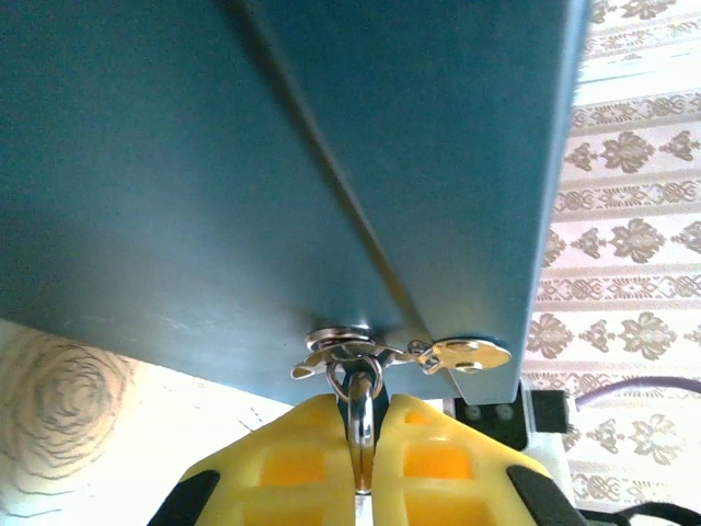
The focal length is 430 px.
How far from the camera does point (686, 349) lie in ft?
1.95

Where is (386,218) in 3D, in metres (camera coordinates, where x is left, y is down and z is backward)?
(-0.004, -0.006, -0.054)

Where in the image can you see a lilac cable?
(646, 384)

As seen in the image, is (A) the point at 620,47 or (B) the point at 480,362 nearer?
(B) the point at 480,362

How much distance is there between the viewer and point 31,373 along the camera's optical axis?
0.261ft

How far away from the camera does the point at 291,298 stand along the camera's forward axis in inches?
2.89

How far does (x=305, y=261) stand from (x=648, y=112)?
31.24 inches

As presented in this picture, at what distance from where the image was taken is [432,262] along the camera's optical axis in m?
0.06

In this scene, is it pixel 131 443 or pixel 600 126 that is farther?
pixel 600 126

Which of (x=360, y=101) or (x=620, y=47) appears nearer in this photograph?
(x=360, y=101)

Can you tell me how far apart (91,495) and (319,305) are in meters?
0.07

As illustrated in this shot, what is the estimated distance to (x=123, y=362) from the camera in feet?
0.33

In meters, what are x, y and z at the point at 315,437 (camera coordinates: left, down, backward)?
(0.007, 0.030, -0.073)

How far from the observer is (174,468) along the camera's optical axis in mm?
113

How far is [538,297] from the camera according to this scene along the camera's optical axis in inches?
26.15

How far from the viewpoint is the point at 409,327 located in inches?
3.19

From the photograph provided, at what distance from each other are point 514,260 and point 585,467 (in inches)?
27.12
